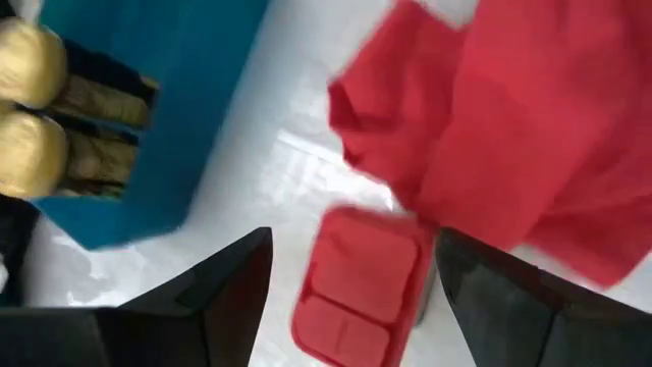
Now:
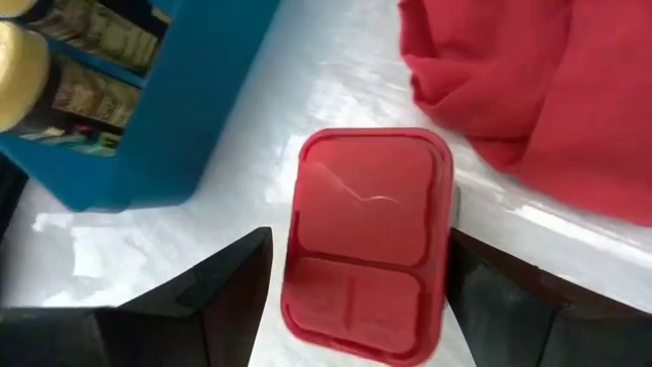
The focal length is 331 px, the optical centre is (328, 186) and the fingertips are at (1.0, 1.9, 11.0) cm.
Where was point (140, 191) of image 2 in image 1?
[139, 226]
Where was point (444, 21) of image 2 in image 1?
[363, 101]
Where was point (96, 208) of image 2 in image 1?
[106, 245]
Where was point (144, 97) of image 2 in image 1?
[140, 156]
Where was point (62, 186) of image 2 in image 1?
[78, 229]
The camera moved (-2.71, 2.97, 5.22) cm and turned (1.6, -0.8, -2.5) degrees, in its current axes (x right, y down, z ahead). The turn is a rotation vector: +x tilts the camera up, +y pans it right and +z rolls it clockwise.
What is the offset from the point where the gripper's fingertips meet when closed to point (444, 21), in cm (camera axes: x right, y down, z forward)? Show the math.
Match in image 1: (363, 101)
Lens distortion: small
Corrected for the turn = (363, 101) rotated by (-1.6, 0.8, 2.5) degrees = (371, 112)
Parallax in y = 112 - 21 = 91 px
Pixels from centre = 112 - 186 = -74 px
Depth = (focal length * move down - pixels from centre * move ahead) / parallax = (331 * 2.97 - (-74) * 5.22) / 91 = (983.07 - (-386.28)) / 91 = 1369.35 / 91 = 15.0 cm
Right of the camera = (x - centre x) * depth / focal length = (444 - 328) * 15.0 / 331 = 5.3 cm
Down from the camera = (y - centre y) * depth / focal length = (21 - 186) * 15.0 / 331 = -7.5 cm
From the fingertips = (right, down, depth) - fingertips = (5.3, -7.5, 15.0) - (1.0, 1.9, 11.0) = (4.3, -9.4, 4.0) cm
Between the fingers? no
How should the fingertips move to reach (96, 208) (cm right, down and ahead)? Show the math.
Match in image 1: (106, 245)
Lens distortion: small
Corrected for the turn = (106, 245) rotated by (-1.6, 0.8, 2.5) degrees = (109, 244)
Parallax in y = 244 - 208 = 36 px
Pixels from centre = 244 - 186 = 58 px
Depth = (focal length * move down - pixels from centre * move ahead) / parallax = (331 * 2.97 - 58 * 5.22) / 36 = (983.07 - 302.76) / 36 = 680.31 / 36 = 18.9 cm
Right of the camera ~ -13.4 cm
Down from the camera ~ 1.3 cm
From the fingertips = (right, down, depth) - fingertips = (-13.4, 1.3, 18.9) - (1.0, 1.9, 11.0) = (-14.4, -0.6, 7.9) cm
Between the fingers? no
